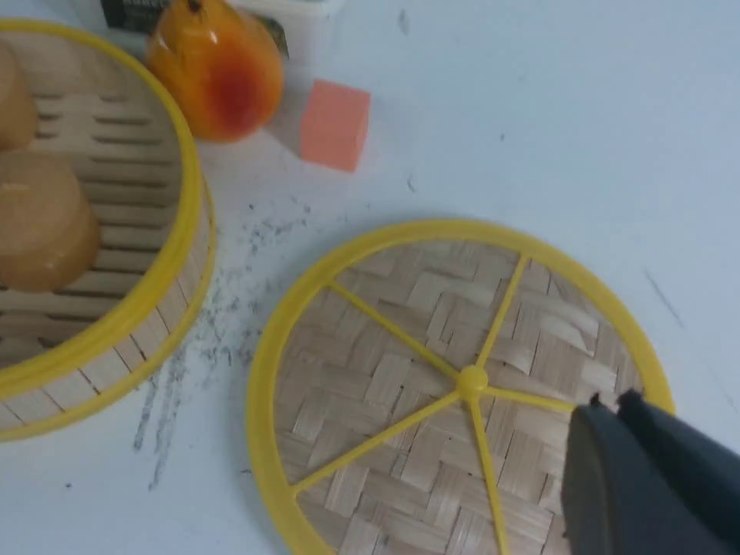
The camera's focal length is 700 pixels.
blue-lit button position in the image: No blue-lit button visible
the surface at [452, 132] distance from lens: 18.6 in
